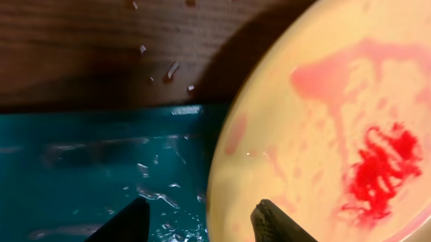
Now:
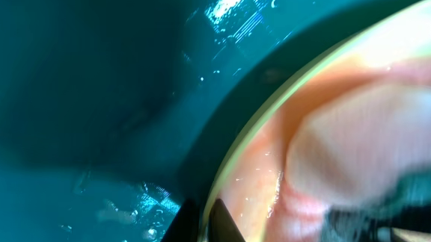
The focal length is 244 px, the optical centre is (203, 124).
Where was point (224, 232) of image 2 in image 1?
on the gripper
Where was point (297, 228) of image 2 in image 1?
out of view
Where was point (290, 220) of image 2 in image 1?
out of view
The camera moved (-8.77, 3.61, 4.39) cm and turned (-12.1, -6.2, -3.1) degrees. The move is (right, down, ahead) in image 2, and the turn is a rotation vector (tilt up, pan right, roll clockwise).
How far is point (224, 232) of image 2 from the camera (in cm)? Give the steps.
Match in image 1: it moves with the camera, so can't triangulate
Depth ≈ 6.6 cm
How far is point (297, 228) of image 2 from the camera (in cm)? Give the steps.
Match in image 1: out of view, so can't triangulate
Depth ≈ 11.4 cm
